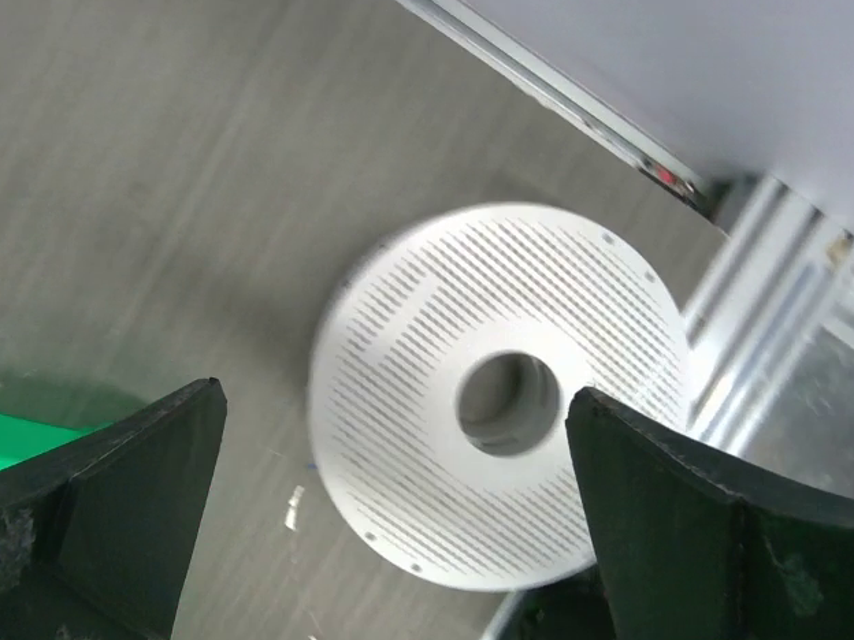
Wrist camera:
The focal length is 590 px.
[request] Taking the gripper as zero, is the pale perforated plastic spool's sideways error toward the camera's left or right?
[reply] Right
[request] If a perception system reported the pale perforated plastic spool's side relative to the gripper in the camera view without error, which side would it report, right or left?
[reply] Right
